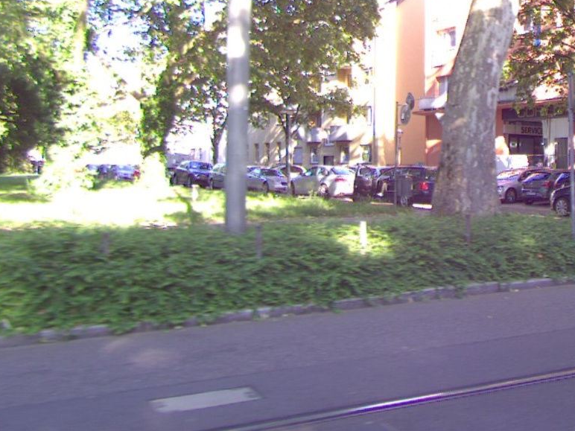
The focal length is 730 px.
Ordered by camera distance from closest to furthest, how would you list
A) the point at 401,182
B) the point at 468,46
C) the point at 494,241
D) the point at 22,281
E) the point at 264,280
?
the point at 22,281 → the point at 264,280 → the point at 494,241 → the point at 468,46 → the point at 401,182

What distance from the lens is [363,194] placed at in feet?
74.6

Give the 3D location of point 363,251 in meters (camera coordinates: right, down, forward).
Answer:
(0.94, 0.43, 9.20)

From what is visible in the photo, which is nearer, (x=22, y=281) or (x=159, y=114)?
(x=22, y=281)

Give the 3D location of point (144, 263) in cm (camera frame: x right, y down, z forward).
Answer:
(-145, 47, 830)

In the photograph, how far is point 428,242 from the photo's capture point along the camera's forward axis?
9709mm

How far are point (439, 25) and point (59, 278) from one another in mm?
40177

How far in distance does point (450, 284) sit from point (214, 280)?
2876 mm

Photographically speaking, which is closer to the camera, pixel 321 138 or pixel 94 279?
pixel 94 279

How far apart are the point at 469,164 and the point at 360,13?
14326 millimetres

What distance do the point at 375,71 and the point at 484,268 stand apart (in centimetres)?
4140

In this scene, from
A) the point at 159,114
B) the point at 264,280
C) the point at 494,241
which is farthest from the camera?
the point at 159,114

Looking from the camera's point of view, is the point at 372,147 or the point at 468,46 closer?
the point at 468,46

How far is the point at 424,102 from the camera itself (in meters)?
44.7

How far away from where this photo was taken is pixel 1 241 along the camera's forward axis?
337 inches

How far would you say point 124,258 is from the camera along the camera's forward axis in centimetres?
829

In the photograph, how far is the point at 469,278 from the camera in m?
9.29

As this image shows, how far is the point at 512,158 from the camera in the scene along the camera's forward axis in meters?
33.6

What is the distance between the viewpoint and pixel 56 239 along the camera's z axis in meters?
8.45

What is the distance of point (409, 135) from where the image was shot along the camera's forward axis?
2085 inches

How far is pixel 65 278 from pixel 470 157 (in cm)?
646

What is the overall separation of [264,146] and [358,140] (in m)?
17.7

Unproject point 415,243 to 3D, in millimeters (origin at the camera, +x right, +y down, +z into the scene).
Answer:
(1652, 368, 9489)
